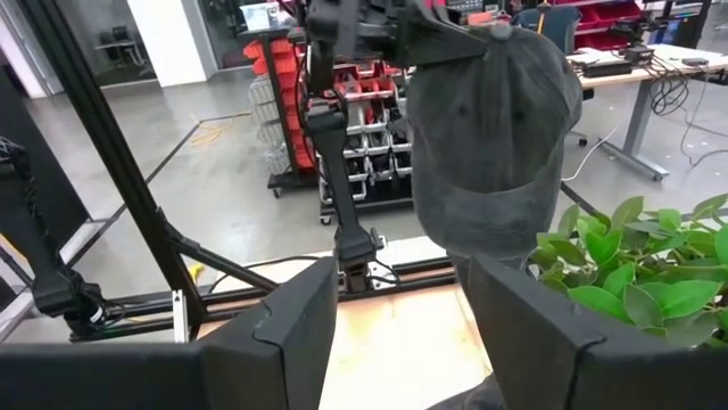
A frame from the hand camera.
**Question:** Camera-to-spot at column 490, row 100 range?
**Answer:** approximately 0.34 m

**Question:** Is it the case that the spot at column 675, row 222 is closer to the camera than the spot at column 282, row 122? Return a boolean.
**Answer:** true

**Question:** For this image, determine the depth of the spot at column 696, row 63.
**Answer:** approximately 2.37 m

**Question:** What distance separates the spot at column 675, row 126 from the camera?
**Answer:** approximately 3.51 m

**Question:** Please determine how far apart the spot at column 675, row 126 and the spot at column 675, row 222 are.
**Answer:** approximately 4.29 m

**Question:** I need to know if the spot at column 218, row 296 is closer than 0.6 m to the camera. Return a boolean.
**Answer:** false

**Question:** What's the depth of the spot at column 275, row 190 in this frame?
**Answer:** approximately 3.14 m

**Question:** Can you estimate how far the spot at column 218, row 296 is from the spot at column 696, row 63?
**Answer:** approximately 3.14 m

